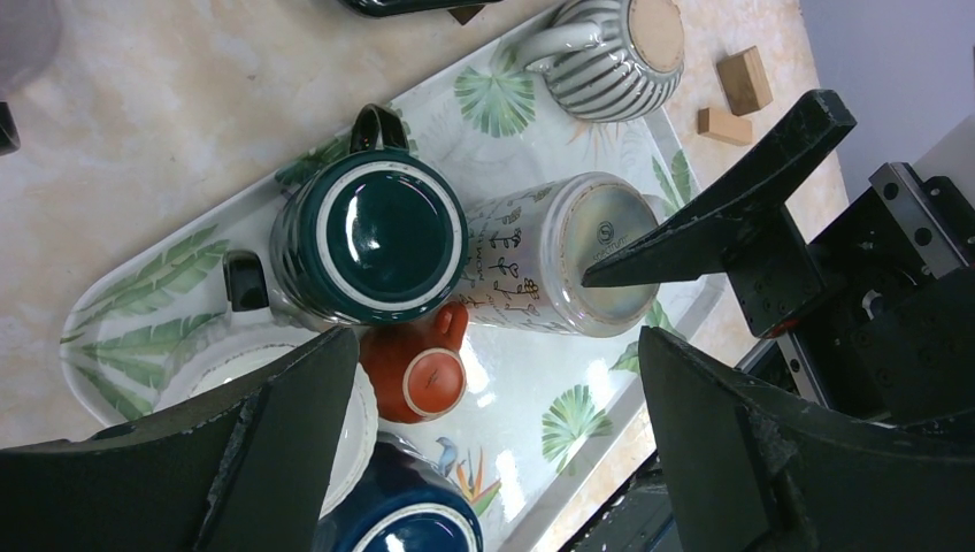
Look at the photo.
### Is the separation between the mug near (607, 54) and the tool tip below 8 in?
No

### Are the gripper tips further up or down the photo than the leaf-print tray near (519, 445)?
Up

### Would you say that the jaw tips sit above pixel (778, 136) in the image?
No

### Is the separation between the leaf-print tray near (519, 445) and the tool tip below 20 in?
Yes

